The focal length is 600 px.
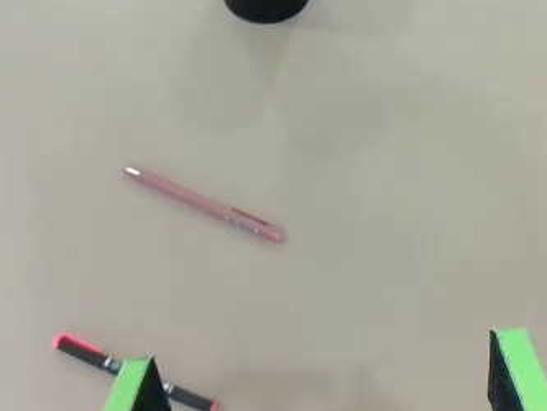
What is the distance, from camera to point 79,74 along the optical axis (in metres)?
0.512

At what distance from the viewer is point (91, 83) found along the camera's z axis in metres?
0.508

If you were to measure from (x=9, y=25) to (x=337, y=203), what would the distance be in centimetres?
36.7

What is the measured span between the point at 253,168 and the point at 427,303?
17.3cm

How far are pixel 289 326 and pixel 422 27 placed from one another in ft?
0.937

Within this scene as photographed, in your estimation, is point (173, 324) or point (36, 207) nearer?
point (173, 324)

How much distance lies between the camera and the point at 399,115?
1.580 ft

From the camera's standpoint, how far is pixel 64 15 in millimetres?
533

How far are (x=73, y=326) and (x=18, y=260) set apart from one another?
7.5 centimetres

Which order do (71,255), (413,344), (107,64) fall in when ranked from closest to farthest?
(413,344), (71,255), (107,64)

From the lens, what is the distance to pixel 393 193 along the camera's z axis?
1.518 ft

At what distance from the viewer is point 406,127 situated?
1.568 feet

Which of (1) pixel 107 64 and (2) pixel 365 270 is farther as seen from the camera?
(1) pixel 107 64

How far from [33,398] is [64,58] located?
30.0 cm

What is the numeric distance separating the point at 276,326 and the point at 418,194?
15.1cm

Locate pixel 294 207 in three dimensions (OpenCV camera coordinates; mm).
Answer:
(17, 2, 464)

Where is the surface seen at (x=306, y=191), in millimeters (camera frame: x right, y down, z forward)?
(26, -11, 467)

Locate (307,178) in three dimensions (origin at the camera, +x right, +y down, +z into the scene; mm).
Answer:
(27, -21, 471)

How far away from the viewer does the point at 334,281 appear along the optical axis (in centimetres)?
44.6

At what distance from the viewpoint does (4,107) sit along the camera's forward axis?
19.98 inches

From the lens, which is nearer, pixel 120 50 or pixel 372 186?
pixel 372 186

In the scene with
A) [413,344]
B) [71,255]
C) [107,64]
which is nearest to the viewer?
[413,344]

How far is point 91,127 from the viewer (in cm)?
49.6
